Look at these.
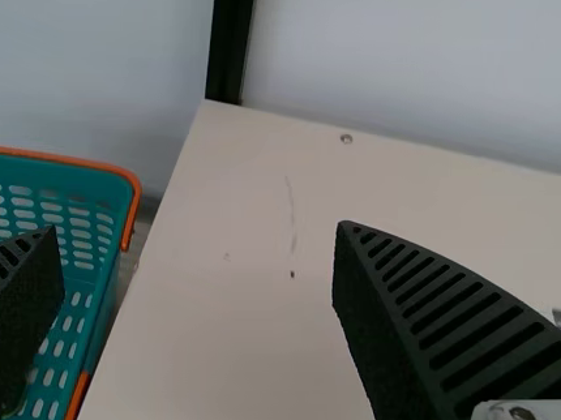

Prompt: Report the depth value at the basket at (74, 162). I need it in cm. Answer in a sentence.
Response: The estimated depth of the basket at (74, 162) from the camera is 54.4 cm.

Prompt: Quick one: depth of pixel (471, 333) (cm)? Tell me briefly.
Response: The camera is separated from pixel (471, 333) by 9.0 cm.

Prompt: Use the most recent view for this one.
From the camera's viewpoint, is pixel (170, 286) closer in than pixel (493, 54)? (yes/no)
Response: yes

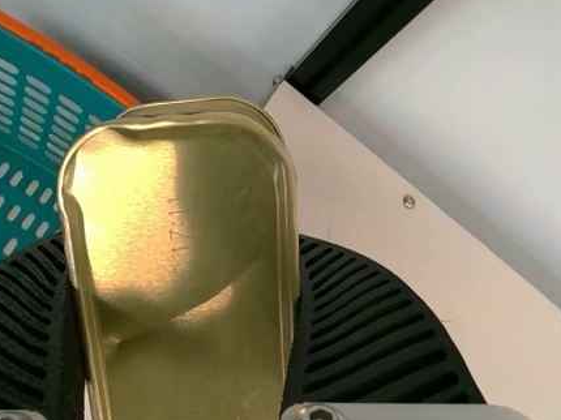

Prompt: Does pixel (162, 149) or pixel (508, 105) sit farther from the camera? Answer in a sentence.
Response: Given pixel (162, 149) and pixel (508, 105), the farther one from the lens is pixel (508, 105).

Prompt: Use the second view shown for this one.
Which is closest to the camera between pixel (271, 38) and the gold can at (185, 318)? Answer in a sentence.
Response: Between pixel (271, 38) and the gold can at (185, 318), the one more in the foreground is the gold can at (185, 318).

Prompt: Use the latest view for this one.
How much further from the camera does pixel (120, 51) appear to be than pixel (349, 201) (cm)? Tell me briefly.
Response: The extra depth of pixel (120, 51) over pixel (349, 201) is 15.3 cm.

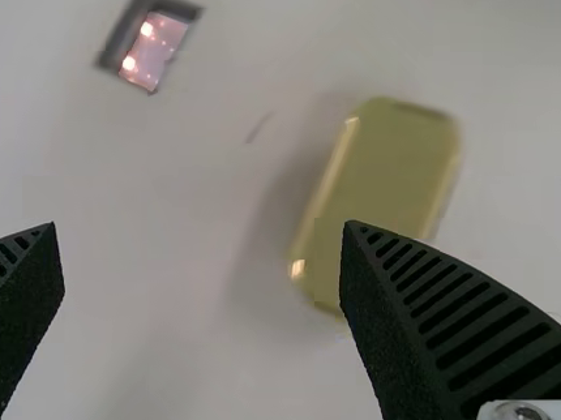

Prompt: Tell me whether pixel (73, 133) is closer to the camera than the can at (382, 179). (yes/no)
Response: no

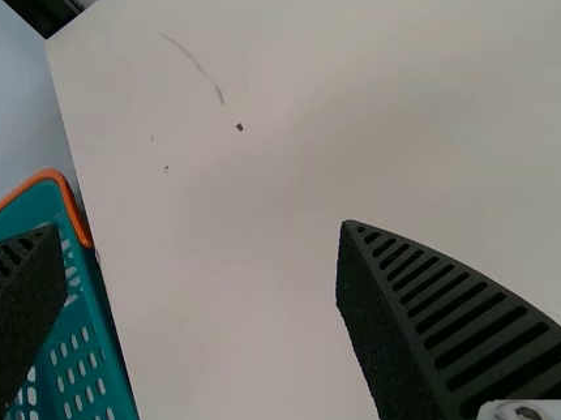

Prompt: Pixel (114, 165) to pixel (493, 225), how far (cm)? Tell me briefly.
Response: The straight-line distance between pixel (114, 165) and pixel (493, 225) is 25.5 cm.

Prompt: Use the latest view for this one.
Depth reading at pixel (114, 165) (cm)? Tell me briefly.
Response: Measured from the camera, pixel (114, 165) is 36.8 cm away.

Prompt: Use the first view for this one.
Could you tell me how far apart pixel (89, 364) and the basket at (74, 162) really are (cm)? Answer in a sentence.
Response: The estimated distance from the basket at (74, 162) to pixel (89, 364) is 25.4 cm.

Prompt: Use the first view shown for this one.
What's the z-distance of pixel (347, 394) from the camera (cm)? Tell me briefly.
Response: The camera depth at pixel (347, 394) is 37.0 cm.

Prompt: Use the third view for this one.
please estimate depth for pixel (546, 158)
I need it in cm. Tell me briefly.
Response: The distance between the lens and pixel (546, 158) is 26.2 cm.

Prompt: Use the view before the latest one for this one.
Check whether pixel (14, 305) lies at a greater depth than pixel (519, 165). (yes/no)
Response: no

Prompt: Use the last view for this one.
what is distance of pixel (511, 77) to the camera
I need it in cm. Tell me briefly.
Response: The range from the camera to pixel (511, 77) is 28.6 cm.

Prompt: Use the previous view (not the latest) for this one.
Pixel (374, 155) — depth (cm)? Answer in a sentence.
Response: Relative to the camera, pixel (374, 155) sits at a depth of 23.8 cm.

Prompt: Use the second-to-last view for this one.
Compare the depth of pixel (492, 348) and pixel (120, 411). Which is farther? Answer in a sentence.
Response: Comparing pixel (120, 411) and pixel (492, 348), the more distant object is pixel (120, 411).

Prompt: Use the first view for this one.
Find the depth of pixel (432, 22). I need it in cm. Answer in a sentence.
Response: Seen from the camera, pixel (432, 22) lies at a depth of 55.3 cm.

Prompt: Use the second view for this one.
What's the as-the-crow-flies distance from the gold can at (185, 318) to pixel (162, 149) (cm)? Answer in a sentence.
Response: The actual distance between the gold can at (185, 318) and pixel (162, 149) is close to 3.5 cm.

